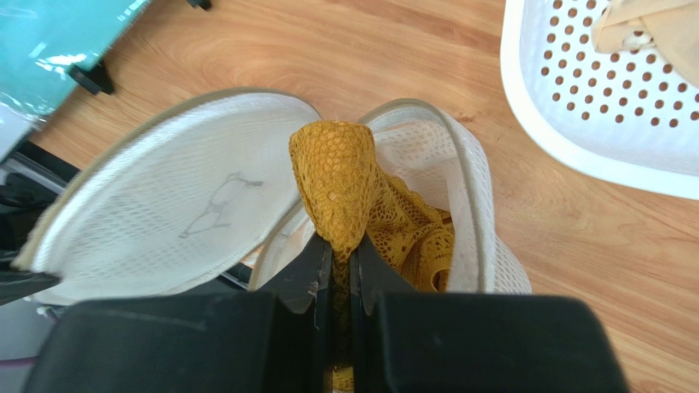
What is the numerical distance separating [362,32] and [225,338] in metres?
0.310

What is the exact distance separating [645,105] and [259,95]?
264mm

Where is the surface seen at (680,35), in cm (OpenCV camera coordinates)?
(21.8, -10.4, 22.8)

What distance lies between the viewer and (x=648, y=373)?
26.0 centimetres

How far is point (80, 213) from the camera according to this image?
12.5 cm

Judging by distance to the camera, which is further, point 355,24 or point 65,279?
point 355,24

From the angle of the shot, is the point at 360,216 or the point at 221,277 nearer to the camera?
the point at 360,216

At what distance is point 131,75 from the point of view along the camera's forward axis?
0.372 meters

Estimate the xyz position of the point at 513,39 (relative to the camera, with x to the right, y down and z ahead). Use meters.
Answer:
(0.092, -0.085, 0.190)

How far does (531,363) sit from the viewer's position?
0.030m

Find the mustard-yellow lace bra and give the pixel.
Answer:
(338, 182)

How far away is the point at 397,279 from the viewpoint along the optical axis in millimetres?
90

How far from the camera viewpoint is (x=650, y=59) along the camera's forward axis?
9.57 inches

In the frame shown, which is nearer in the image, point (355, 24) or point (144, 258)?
point (144, 258)

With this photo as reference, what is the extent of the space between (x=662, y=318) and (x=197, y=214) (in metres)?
0.326

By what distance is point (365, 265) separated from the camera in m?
0.101

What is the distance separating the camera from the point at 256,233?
22.3cm

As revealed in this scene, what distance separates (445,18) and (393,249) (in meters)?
0.216
